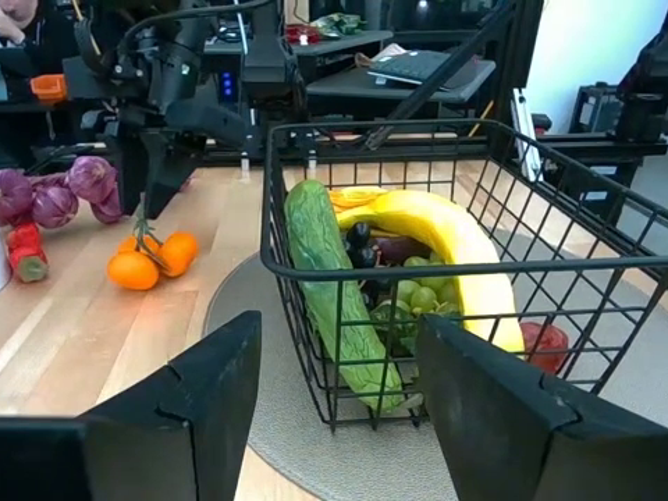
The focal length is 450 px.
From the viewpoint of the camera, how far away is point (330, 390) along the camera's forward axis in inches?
10.43

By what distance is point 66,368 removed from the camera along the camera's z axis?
30.9cm

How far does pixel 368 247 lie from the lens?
0.35 meters

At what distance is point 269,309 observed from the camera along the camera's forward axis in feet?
1.24

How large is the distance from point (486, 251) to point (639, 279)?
21.4cm

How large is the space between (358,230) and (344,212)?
2.8cm

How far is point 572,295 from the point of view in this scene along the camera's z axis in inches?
15.68

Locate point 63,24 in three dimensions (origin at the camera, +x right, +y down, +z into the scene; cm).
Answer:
(-123.7, -103.5, 196.3)

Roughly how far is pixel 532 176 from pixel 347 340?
50.1 centimetres

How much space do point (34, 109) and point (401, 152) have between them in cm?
168.0

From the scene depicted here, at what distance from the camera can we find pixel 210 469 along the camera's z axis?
0.07 meters

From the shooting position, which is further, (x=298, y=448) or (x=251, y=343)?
(x=298, y=448)

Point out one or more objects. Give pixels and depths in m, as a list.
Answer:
- red pepper [25, 251]: 0.402 m

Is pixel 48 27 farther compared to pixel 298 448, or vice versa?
pixel 48 27

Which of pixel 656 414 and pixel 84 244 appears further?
pixel 84 244

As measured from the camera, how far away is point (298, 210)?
1.025 ft

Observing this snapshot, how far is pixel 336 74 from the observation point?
1120mm

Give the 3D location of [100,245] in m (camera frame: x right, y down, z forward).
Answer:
(-0.255, -0.005, 0.474)
